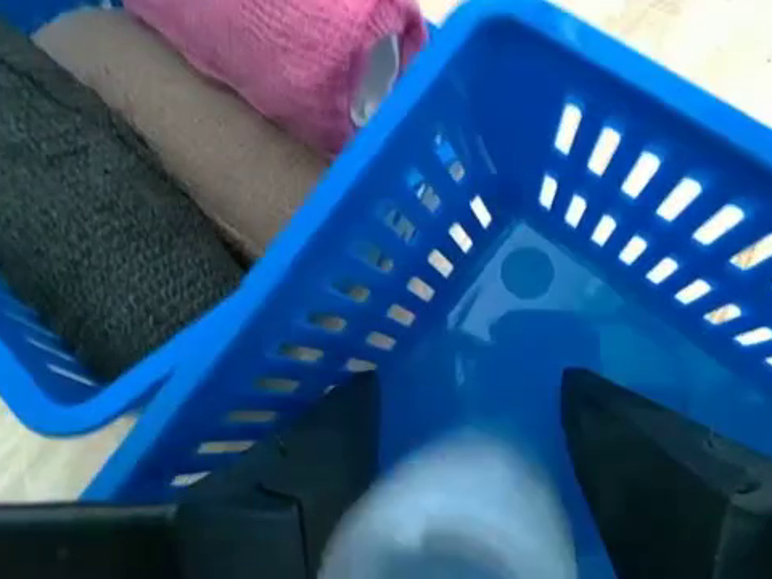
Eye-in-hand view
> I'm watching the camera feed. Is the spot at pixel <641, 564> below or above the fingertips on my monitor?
below
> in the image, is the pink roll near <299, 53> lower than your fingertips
no
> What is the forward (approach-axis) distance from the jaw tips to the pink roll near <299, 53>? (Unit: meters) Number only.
0.020
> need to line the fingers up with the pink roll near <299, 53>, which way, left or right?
left
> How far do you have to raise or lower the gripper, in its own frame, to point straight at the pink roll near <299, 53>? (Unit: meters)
up: 0.065
